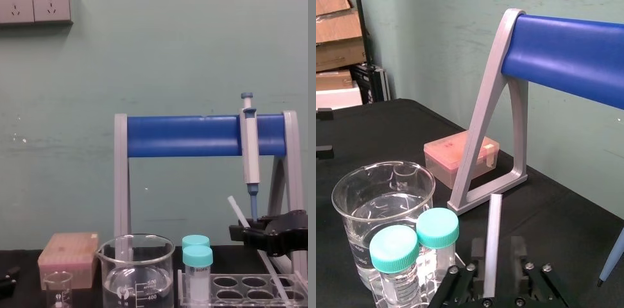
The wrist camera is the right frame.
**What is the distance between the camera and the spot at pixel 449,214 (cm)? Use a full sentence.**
Measured from the camera, the spot at pixel 449,214 is 21.2cm away.

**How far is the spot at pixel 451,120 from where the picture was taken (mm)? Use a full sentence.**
In camera coordinates, the spot at pixel 451,120 has a depth of 1217mm.

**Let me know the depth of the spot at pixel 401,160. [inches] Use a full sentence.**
The spot at pixel 401,160 lies at roughly 20.3in from the camera.

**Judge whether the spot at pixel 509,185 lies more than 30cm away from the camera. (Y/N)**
Y

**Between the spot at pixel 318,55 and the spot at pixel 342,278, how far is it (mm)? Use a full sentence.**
The Euclidean distance from the spot at pixel 342,278 to the spot at pixel 318,55 measures 1687mm.

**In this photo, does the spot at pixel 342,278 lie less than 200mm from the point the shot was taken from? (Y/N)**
N

